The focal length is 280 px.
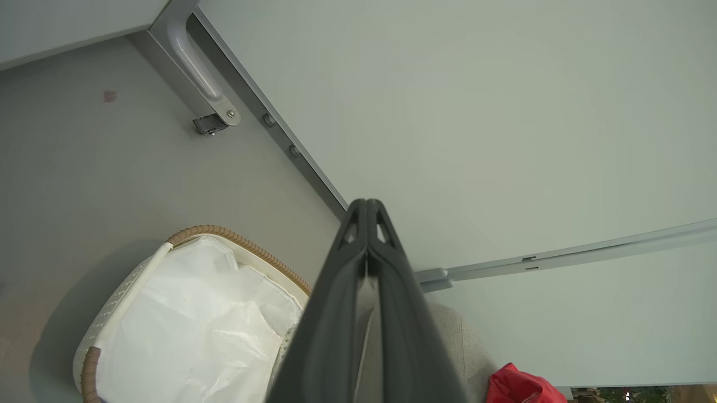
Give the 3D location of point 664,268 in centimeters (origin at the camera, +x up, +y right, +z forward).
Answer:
(-20.8, 81.6, 70.1)

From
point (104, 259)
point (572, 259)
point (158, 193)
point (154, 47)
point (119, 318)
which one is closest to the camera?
point (119, 318)

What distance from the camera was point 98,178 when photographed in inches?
15.21

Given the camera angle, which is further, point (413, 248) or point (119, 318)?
point (413, 248)

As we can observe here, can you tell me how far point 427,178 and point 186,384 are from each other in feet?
1.950

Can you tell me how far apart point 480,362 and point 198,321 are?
20.88 inches

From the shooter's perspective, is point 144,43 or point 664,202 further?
point 664,202

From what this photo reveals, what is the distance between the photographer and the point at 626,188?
23.01 inches

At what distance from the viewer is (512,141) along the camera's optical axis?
57.5cm

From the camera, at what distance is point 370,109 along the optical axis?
0.594 metres

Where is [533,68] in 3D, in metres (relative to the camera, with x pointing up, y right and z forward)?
(0.219, 0.303, 0.476)

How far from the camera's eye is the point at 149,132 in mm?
467

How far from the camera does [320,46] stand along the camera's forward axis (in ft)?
1.750

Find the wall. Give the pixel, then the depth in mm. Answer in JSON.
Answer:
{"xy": [503, 111], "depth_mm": 538}

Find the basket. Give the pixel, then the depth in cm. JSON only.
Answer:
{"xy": [241, 245], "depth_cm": 40.0}

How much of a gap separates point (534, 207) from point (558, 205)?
0.052 m

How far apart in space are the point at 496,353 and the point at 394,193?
38.26 inches

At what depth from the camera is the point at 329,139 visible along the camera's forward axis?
665mm

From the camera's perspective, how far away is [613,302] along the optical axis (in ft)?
2.708
